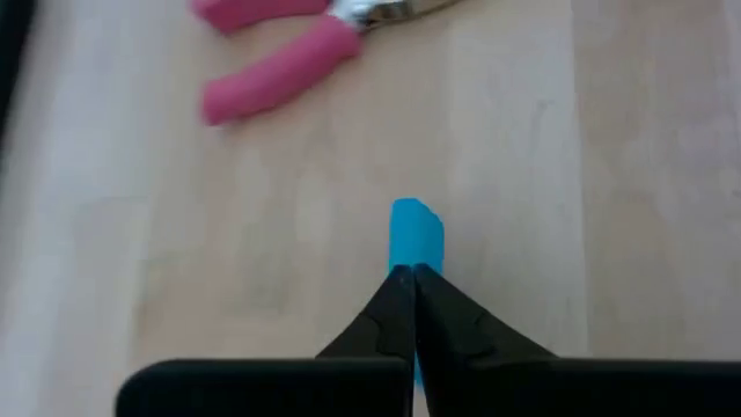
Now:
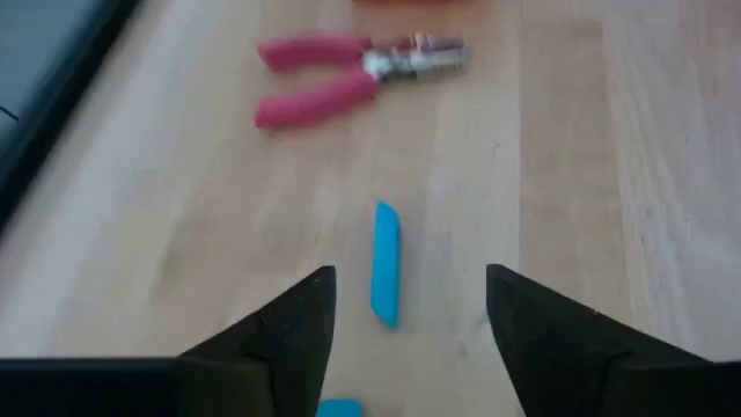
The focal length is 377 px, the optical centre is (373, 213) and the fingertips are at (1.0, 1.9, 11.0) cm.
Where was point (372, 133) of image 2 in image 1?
[359, 108]
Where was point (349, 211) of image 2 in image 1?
[346, 226]
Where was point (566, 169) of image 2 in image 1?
[653, 137]
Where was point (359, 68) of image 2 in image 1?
[330, 13]
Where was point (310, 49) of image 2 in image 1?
[263, 1]
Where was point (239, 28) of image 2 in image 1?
out of view
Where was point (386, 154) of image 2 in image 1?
[382, 137]
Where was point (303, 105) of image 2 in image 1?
[262, 84]
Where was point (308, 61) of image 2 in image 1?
[265, 14]
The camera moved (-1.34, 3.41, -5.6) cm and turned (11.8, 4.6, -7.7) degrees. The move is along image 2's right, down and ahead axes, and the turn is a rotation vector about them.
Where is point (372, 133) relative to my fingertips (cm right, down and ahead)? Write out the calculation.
Same point in image 1: (359, 108)
Lens distortion: small
Without the rotation = (359, 108) rotated by (-11.8, -4.6, 7.7) degrees = (338, 185)
Shift in y = 185 - 133 = 52 px
Pixels from centre = 185 - 213 = -28 px
Depth = (focal length * move down - pixels from centre * move ahead) / shift = (377 * 3.41 - (-28) * (-5.6)) / 52 = (1285.57 - 156.8) / 52 = 1128.77 / 52 = 21.7 cm
Right of the camera = (x - centre x) * depth / focal length = (372 - 373) * 21.7 / 377 = -0.1 cm
Down from the camera = (y - centre y) * depth / focal length = (133 - 213) * 21.7 / 377 = -4.6 cm
Offset = (right, down, depth) - fingertips = (-0.1, -4.6, 21.7) - (1.0, 1.9, 11.0) = (-1.1, -6.5, 10.7) cm
Between the fingers? no
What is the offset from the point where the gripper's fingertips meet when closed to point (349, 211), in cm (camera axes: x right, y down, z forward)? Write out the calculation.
Same point in image 1: (346, 226)
Lens distortion: small
Without the rotation = (346, 226) rotated by (-11.8, -4.6, 7.7) degrees = (307, 300)
Shift in y = 300 - 211 = 89 px
Pixels from centre = 300 - 213 = 87 px
Depth = (focal length * move down - pixels from centre * move ahead) / shift = (377 * 3.41 - 87 * (-5.6)) / 89 = (1285.57 - (-487.2)) / 89 = 1772.77 / 89 = 19.9 cm
Right of the camera = (x - centre x) * depth / focal length = (349 - 373) * 19.9 / 377 = -1.3 cm
Down from the camera = (y - centre y) * depth / focal length = (211 - 213) * 19.9 / 377 = -0.1 cm
Offset = (right, down, depth) - fingertips = (-1.3, -0.1, 19.9) - (1.0, 1.9, 11.0) = (-2.3, -2.0, 8.9) cm
Between the fingers? no
